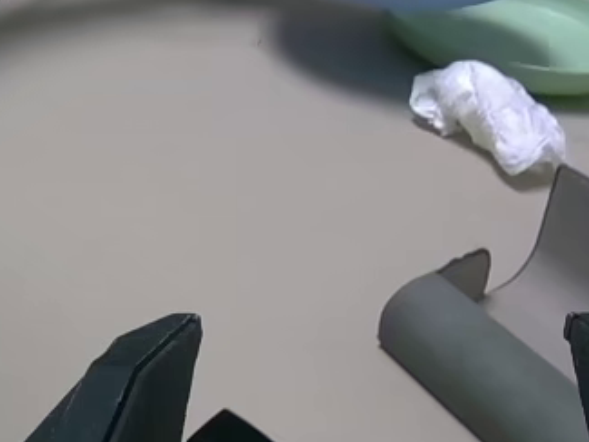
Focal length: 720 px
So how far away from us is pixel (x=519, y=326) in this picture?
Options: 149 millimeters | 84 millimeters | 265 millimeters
265 millimeters

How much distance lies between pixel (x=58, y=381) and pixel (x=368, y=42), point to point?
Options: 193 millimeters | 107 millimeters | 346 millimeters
346 millimeters

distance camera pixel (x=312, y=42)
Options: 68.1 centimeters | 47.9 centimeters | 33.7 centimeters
47.9 centimeters

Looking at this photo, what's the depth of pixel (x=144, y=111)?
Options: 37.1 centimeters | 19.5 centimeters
37.1 centimeters

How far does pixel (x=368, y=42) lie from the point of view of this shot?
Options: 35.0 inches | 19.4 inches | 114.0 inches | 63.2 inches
19.4 inches

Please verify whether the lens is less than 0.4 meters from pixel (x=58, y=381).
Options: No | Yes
Yes

